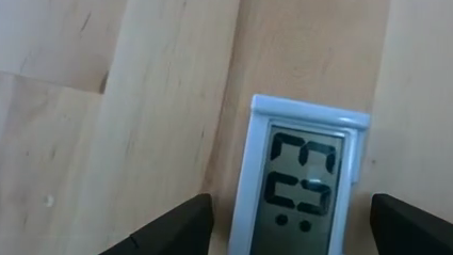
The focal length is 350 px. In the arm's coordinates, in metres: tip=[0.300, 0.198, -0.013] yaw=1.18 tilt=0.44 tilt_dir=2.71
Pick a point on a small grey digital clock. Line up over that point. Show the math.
Small grey digital clock: at (290, 217)
Going straight down, the gripper lands at: (293, 206)
Offset right in the picture ≈ -0.002 m
Offset up in the picture ≈ -0.002 m
Picture right, in the arm's axes = (cos(yaw), sin(yaw)) = (cos(1.18), sin(1.18)) = (0.381, 0.925)
Picture up, in the arm's axes = (-sin(yaw), cos(yaw)) = (-0.925, 0.381)
Move = offset right · picture right + offset up · picture up = -0.002 · (0.381, 0.925) + (-0.002) · (-0.925, 0.381) = (0.001, -0.003) m
Goal = tip + move = (0.300, 0.198) + (0.001, -0.003) = (0.301, 0.195) m
Distance to move = √(0.001² + (-0.003)²) = 0.003 m
Lined up already (within 0.02 m)? 0.003 < 0.02, so yes
